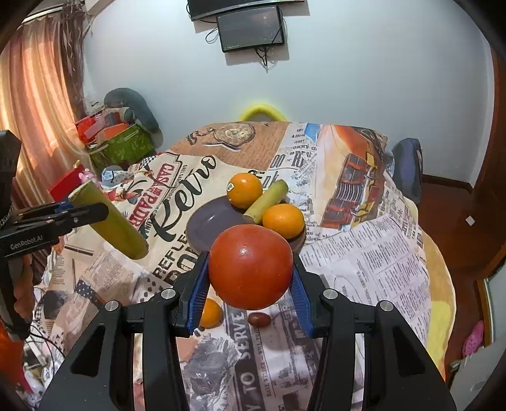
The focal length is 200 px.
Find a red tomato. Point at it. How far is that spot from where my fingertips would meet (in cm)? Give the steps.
Where the fingertips would meet: at (248, 263), depth: about 12.9 cm
Red tomato: at (250, 259), depth: about 9.2 cm
Forward = object depth - fingertip depth = 9.2 - 12.9 = -3.7 cm
Right of the fingertips: about 0.0 cm
Down from the fingertips: about -1.3 cm
Straight-line distance = sqrt(forward^2 + right^2 + down^2) = sqrt((-3.7)^2 + 0.0^2 + (-1.3)^2) = 3.9 cm
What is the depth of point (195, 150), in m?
0.550
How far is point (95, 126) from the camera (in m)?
1.130
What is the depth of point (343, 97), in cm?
100.7
